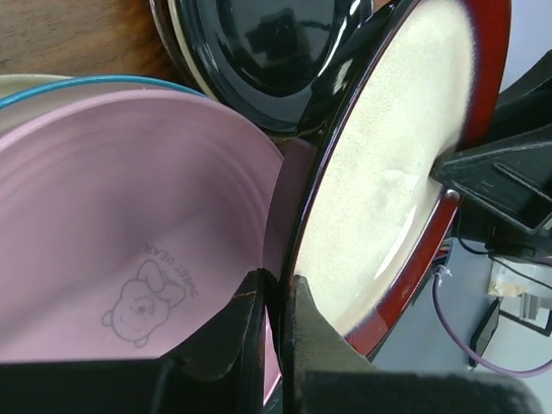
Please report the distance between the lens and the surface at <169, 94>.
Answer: 159 millimetres.
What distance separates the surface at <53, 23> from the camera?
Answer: 166 millimetres.
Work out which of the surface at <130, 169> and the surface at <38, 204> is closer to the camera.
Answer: The surface at <38, 204>.
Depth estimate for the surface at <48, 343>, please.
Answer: 166 millimetres.
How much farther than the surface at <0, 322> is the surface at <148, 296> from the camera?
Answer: 48 millimetres.
